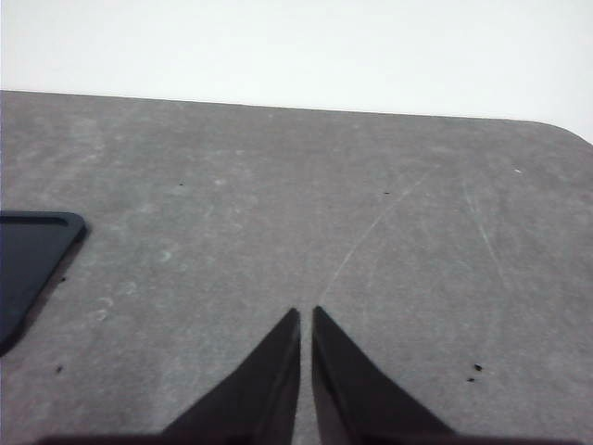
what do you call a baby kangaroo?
a joey

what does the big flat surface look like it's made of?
stone or something stone-like

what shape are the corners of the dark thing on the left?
rounded

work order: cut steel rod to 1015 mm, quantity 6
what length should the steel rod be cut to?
1015 mm

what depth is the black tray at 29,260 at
Relative to the camera, the black tray at 29,260 sits at a depth of 31.9 centimetres.

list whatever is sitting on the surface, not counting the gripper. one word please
tray

